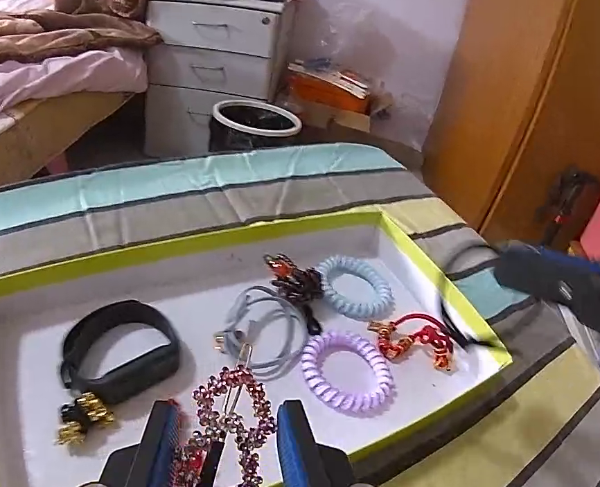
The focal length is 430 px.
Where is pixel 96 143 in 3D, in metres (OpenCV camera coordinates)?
(-0.705, -0.376, 1.366)

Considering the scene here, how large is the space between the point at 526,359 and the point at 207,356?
23.1 centimetres

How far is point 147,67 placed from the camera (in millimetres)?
1176

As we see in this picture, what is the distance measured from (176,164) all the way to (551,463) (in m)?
0.378

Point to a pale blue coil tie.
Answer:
(356, 285)

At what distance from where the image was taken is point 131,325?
225mm

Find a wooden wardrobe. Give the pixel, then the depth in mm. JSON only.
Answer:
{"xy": [546, 25], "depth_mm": 736}

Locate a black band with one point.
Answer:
(124, 355)

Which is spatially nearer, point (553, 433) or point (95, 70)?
point (553, 433)

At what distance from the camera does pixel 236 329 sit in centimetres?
23.5

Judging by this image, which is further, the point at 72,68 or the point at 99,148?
the point at 99,148

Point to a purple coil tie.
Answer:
(345, 372)

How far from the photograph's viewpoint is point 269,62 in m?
1.161

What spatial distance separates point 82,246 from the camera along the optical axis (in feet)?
0.881

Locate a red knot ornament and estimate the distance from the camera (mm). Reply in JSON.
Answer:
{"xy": [411, 337], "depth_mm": 258}

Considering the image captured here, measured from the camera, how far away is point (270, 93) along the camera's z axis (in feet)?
4.143

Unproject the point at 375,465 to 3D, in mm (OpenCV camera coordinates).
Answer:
(42, 111, 193)

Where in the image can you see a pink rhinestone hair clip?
(227, 449)

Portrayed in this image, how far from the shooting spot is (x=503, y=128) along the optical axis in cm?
93.8

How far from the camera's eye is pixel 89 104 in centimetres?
95.4

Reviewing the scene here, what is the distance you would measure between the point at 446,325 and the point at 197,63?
3.745 ft

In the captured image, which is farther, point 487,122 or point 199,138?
point 199,138

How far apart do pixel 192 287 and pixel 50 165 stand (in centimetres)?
105.3
